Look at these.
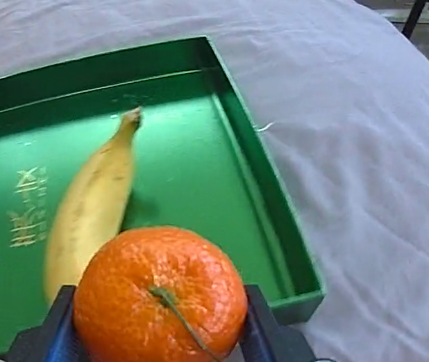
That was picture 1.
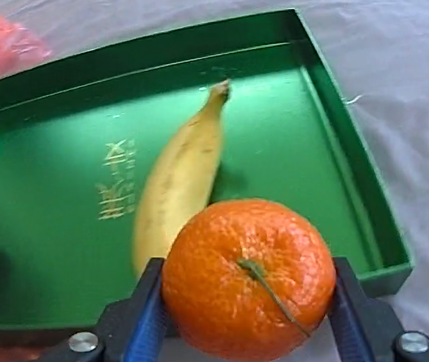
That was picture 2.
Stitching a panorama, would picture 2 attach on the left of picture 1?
Yes.
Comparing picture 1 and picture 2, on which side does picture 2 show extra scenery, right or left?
Left.
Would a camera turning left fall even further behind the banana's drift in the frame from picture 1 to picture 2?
Yes.
